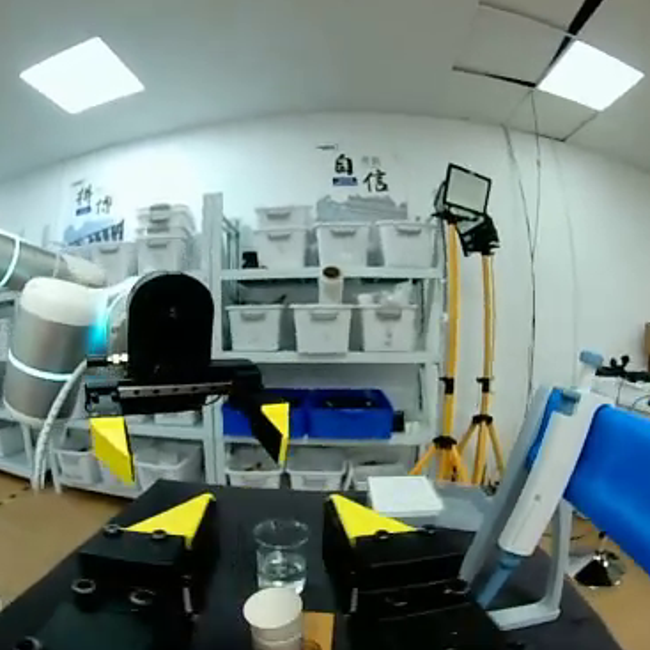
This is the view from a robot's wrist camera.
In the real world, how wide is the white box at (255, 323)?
Around 25.1 cm across.
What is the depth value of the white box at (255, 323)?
That's 186.2 cm.
